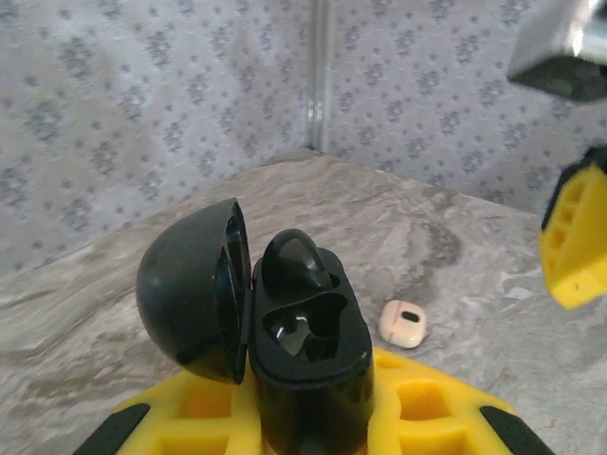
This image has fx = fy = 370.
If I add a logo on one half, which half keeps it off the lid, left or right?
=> Right
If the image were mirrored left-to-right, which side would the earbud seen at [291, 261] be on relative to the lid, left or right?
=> Left
